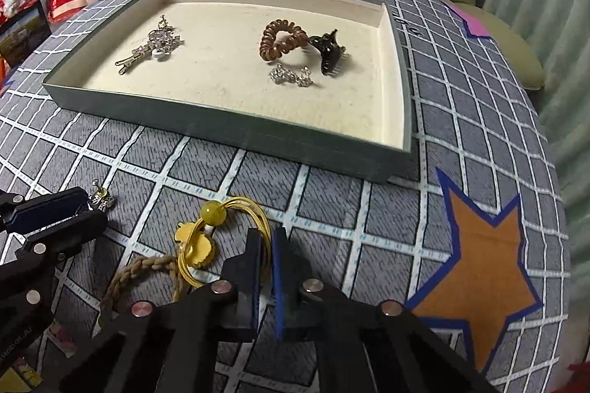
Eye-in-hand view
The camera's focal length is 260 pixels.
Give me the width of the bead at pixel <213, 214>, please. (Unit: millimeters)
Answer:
~13 mm
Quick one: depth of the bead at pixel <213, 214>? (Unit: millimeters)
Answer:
~128 mm
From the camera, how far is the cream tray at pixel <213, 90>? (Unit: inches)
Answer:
~7.1 in
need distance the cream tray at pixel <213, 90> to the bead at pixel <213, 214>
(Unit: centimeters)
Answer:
~9.9 cm
